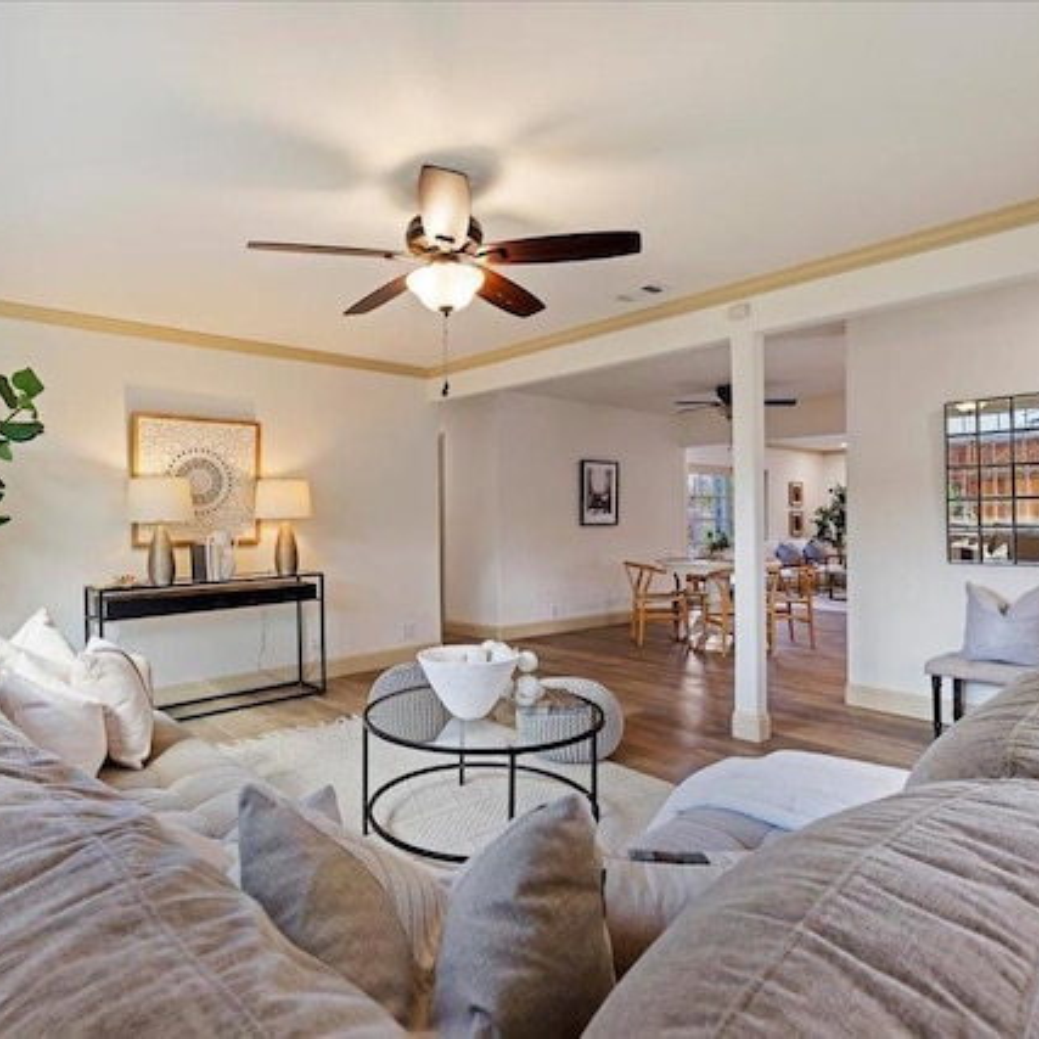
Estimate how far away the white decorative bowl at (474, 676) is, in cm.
242.8
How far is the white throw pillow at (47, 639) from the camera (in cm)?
219.7
